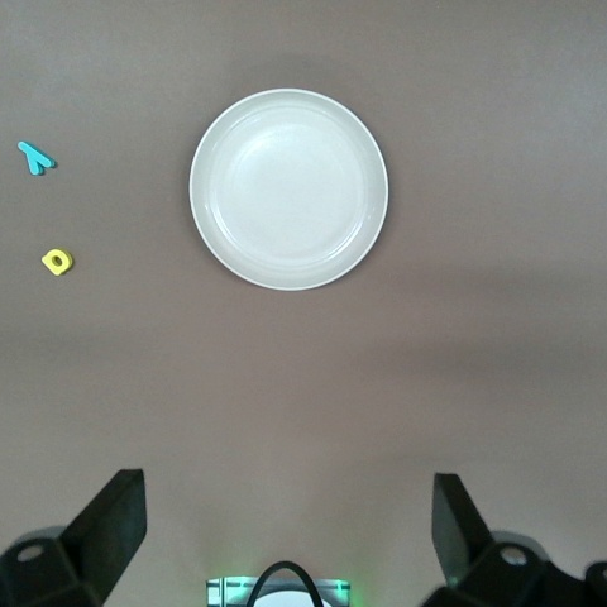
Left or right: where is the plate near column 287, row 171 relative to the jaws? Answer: left
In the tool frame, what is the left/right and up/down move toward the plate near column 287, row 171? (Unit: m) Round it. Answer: left 0.02; up 0.16
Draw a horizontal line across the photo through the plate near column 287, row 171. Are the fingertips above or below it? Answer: below
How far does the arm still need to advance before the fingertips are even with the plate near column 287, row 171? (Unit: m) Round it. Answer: 0.36
